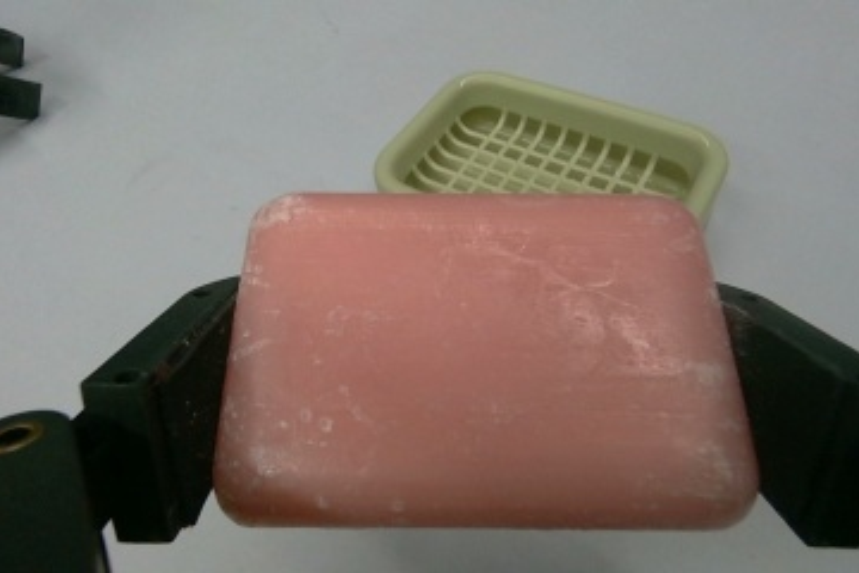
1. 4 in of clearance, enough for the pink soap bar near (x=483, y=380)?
yes
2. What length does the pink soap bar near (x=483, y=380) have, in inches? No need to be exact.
3 in
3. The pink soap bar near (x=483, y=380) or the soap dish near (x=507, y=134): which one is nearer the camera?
the pink soap bar
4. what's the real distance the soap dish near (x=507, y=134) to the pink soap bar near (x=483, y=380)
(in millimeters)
188 mm
